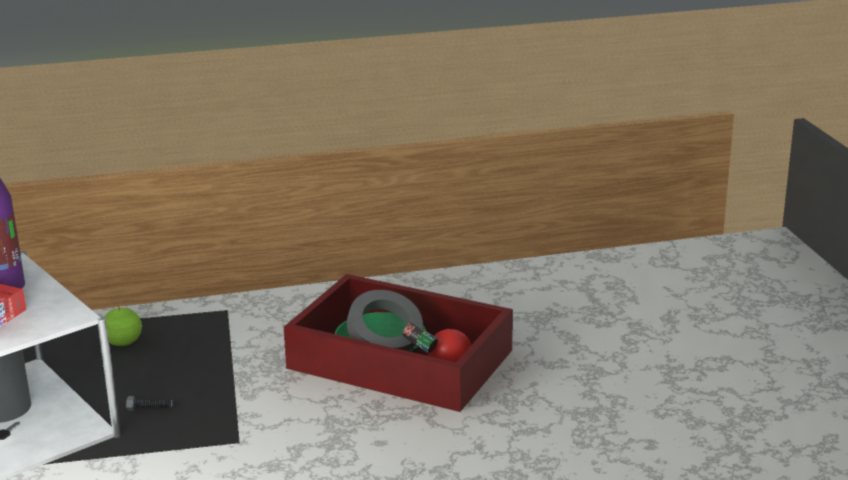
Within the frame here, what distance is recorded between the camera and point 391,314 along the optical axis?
7.044 ft

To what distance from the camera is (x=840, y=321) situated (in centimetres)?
217.9

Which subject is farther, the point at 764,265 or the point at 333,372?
the point at 764,265

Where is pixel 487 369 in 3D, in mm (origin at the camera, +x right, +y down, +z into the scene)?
(97, 198, 2020)

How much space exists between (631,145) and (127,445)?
50.12 inches

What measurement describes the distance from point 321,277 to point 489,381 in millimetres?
718

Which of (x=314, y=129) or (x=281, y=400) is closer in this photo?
(x=281, y=400)

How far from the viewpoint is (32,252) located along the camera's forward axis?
98.16 inches

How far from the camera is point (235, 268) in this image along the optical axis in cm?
260.5

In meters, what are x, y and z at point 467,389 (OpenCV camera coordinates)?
(0.065, 0.222, 1.958)

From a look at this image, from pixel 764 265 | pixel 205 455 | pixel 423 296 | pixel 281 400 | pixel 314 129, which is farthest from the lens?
pixel 314 129

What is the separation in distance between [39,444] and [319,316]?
477 mm

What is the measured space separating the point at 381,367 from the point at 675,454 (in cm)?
45.1

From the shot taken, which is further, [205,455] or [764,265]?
[764,265]

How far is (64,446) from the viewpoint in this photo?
1870 millimetres

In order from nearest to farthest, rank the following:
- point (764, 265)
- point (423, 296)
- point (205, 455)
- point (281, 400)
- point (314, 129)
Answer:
point (205, 455)
point (281, 400)
point (423, 296)
point (764, 265)
point (314, 129)

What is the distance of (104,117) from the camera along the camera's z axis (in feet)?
18.480

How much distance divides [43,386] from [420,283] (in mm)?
669

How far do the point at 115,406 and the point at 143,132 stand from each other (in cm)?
371.6

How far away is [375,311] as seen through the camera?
7.171 ft

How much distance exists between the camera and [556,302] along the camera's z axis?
7.396ft

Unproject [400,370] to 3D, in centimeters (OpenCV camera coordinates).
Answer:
(-3.5, 19.4, 196.7)

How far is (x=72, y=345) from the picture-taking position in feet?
7.035
